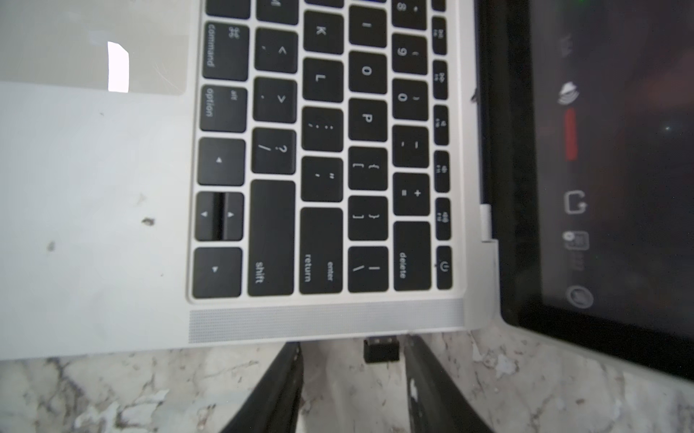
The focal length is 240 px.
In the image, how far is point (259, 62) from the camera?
0.308 feet

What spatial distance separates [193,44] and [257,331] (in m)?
0.101

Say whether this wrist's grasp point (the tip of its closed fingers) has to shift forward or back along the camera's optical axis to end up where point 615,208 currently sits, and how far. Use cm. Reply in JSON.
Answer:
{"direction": "back", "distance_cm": 2.1}

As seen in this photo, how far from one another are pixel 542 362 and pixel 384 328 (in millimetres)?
85

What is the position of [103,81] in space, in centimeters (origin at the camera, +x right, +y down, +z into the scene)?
(-8.6, -4.3, 8.4)

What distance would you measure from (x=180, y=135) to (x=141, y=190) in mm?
22

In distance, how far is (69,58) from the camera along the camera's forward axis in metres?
0.083

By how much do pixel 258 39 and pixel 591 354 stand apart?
15.6 cm

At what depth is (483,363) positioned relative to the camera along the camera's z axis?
0.112 metres

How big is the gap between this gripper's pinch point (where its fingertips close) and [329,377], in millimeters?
18

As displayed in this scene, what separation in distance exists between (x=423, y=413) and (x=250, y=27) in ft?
0.469

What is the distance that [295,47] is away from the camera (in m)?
0.097

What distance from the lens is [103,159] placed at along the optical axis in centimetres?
8.3

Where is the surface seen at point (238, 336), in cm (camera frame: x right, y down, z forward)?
(-3.9, 4.0, 8.6)

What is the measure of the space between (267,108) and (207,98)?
22 mm

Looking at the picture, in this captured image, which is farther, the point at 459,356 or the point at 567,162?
the point at 459,356

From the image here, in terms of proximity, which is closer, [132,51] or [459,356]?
[132,51]

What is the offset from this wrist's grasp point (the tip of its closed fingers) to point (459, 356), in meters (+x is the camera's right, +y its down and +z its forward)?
(0.045, 0.009, 0.016)

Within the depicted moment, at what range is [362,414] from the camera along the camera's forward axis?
0.332 ft

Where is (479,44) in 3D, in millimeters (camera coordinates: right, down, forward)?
(60, -72, 111)

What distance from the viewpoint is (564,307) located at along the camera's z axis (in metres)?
0.084

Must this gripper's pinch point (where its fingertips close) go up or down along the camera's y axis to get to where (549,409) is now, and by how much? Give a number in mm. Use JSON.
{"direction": "down", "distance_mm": 36}

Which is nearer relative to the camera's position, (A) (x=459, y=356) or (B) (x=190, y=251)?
(B) (x=190, y=251)

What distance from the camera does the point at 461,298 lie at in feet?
0.336

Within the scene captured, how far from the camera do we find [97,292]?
0.264 feet
